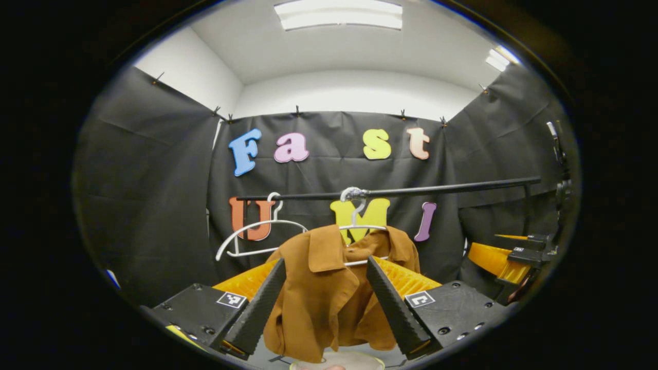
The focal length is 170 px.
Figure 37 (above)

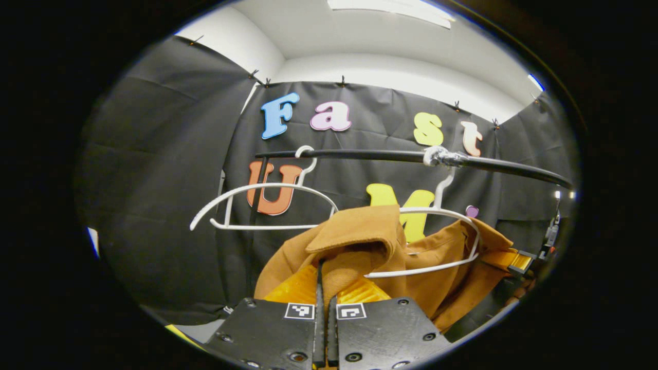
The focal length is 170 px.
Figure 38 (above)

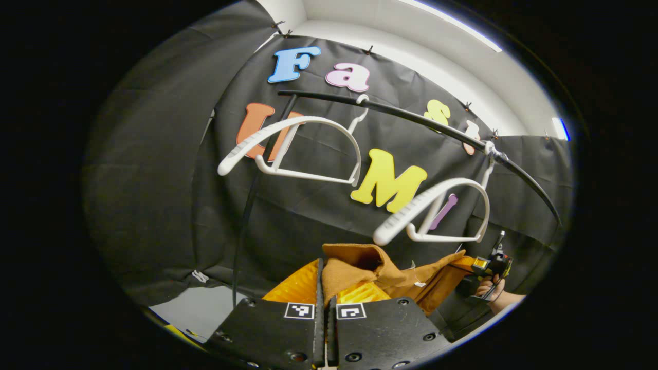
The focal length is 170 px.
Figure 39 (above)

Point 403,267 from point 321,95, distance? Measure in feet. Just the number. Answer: 3.1
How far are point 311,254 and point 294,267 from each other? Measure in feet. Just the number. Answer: 0.5
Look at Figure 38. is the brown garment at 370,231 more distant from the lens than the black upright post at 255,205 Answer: no
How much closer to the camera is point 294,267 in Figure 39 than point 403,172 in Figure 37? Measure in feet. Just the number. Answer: 0.4
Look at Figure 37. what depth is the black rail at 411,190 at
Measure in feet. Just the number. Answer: 0.9
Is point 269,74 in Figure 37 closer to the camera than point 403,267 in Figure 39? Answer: no
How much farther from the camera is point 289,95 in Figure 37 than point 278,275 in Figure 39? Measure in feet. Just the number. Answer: 2.9
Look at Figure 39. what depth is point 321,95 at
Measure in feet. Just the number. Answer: 0.9
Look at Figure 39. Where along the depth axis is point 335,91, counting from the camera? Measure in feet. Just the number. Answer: 2.0
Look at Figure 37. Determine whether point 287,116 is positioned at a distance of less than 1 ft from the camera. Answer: no
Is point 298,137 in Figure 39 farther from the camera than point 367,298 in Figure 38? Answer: yes
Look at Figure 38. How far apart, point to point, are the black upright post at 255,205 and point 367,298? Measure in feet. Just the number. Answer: 1.2
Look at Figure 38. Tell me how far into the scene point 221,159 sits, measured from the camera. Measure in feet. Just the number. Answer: 2.4
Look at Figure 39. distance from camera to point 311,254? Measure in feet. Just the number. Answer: 2.3
